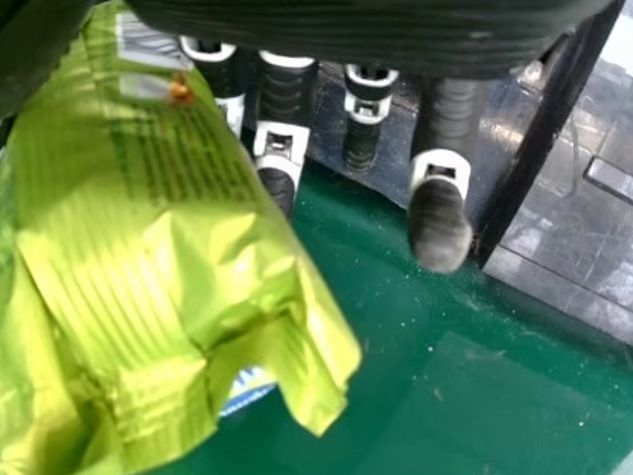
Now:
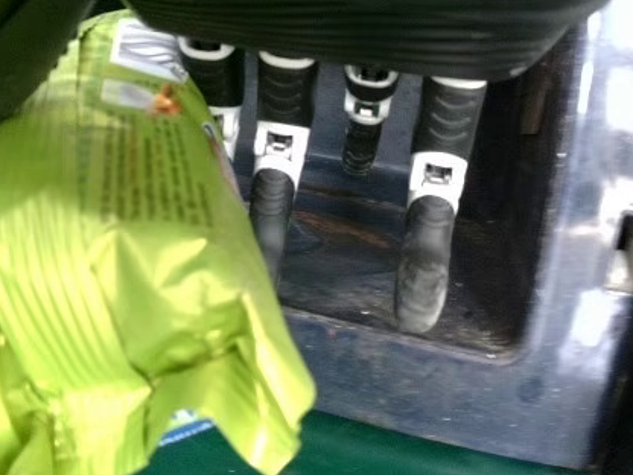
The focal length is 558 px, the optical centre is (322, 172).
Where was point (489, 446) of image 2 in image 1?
[395, 190]
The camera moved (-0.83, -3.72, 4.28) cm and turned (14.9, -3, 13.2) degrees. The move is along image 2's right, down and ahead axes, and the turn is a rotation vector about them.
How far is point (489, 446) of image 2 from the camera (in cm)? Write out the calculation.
In image 1: (395, 190)
Lens distortion: too large to triangulate
Estimated depth ≈ 16.9 cm
